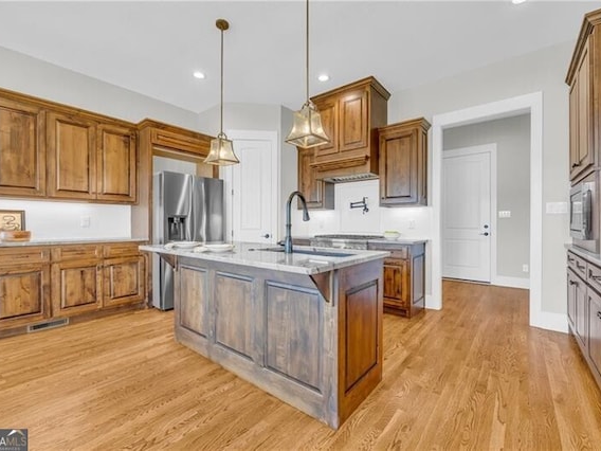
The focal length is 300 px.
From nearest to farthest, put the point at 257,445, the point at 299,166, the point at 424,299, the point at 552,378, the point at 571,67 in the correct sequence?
the point at 257,445 < the point at 552,378 < the point at 571,67 < the point at 424,299 < the point at 299,166

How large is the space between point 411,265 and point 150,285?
10.8 ft

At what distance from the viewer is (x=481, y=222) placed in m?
5.21

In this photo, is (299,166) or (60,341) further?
(299,166)

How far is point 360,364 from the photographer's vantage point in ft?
5.98

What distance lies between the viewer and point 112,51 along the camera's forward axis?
10.8ft

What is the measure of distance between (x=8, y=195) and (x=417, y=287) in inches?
179

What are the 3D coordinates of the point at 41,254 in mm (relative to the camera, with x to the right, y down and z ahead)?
(-2655, 299, 3061)

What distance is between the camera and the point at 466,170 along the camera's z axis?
5.40 metres

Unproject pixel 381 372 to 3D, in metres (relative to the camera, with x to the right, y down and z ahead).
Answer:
(0.57, 1.02, 2.08)

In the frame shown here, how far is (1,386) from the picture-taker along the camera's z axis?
201cm

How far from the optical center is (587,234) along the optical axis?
2169 mm

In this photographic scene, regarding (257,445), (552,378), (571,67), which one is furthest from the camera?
(571,67)

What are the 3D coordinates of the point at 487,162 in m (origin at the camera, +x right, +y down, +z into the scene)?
(3.24, -1.09, 5.18)

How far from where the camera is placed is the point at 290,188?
4.91 m

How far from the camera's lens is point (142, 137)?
12.9 ft

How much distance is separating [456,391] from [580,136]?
2291 millimetres

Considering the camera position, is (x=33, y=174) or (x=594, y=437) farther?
(x=33, y=174)

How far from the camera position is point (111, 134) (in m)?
3.75

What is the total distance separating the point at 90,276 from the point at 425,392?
140 inches

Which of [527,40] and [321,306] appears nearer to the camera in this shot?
[321,306]

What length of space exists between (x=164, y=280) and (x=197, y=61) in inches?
106

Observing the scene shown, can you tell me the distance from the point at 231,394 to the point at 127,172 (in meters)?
3.24
